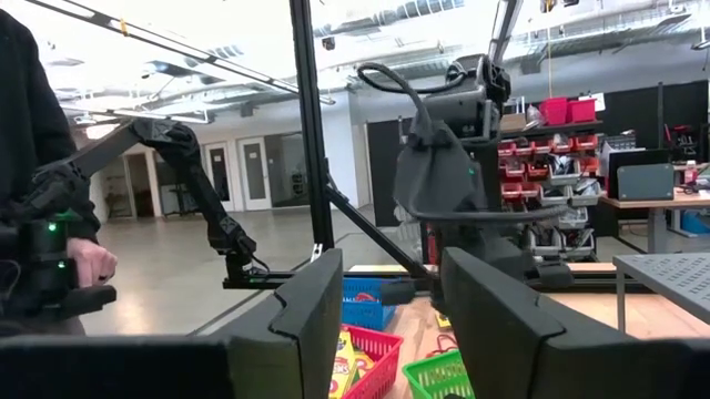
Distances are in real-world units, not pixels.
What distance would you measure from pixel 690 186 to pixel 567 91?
2.670m

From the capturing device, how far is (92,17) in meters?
2.809

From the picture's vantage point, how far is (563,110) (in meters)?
2.043

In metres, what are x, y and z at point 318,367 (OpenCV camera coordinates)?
(-0.008, 0.034, 0.073)

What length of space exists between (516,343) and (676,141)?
4801 millimetres

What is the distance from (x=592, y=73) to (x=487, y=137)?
4.966 meters

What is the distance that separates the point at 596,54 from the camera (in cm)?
423.2

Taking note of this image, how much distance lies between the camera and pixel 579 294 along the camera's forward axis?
0.647 meters

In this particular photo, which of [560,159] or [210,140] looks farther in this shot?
[210,140]

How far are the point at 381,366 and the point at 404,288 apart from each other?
0.121 m

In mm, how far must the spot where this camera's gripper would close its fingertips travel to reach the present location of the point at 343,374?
349

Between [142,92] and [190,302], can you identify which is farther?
[142,92]

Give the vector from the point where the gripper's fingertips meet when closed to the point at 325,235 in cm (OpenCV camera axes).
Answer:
(-7.9, 5.7, 68.4)

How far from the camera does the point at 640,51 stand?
408.9 cm

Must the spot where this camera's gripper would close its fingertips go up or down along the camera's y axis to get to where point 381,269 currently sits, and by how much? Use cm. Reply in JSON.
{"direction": "down", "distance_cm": 14.6}

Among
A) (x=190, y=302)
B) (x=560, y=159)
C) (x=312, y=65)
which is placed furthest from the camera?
(x=190, y=302)

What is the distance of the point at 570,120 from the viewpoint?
2.024 m

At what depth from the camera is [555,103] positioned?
6.767 ft

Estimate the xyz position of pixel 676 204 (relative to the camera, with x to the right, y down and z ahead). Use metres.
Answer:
(1.577, 0.017, 1.765)

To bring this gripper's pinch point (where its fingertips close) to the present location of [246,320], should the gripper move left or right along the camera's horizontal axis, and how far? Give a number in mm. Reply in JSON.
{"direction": "left", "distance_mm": 30}

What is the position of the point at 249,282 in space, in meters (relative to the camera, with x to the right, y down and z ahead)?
(-0.260, 0.196, 0.870)

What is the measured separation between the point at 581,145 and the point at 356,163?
133.01 inches

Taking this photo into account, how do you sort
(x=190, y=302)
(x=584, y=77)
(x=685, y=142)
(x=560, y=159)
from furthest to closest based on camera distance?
(x=584, y=77) > (x=685, y=142) > (x=190, y=302) > (x=560, y=159)

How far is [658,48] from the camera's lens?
159.10 inches

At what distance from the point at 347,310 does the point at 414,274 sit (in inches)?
8.30

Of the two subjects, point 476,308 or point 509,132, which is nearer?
point 476,308

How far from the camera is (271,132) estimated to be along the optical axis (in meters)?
5.179
